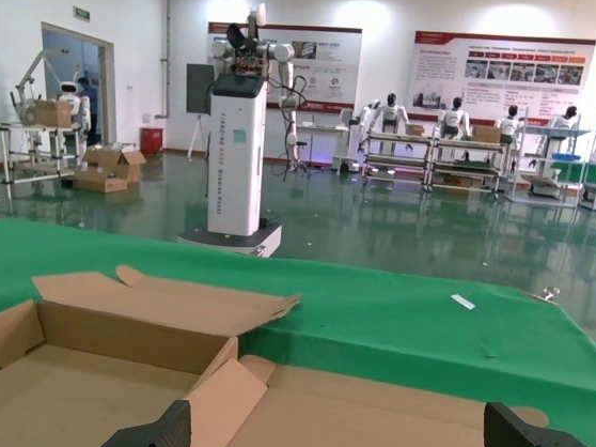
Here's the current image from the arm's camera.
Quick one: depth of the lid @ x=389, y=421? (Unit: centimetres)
39 cm

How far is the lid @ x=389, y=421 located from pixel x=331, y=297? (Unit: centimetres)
27 cm

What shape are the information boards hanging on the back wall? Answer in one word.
Rectangular

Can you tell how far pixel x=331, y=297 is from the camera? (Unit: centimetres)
66 cm

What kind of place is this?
A robotics lab or workshop

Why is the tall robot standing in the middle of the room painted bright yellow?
The tall robot's body is actually white, not yellow.

